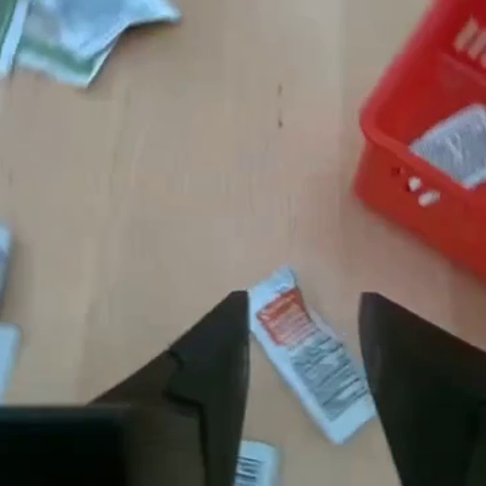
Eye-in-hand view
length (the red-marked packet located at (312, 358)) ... 6.5 centimeters
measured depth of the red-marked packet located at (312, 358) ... 16.7 centimeters
